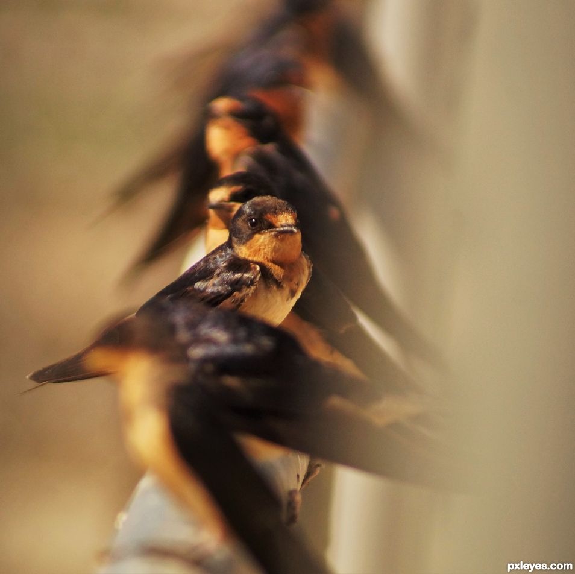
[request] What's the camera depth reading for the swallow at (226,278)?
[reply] approx. 48.2 cm
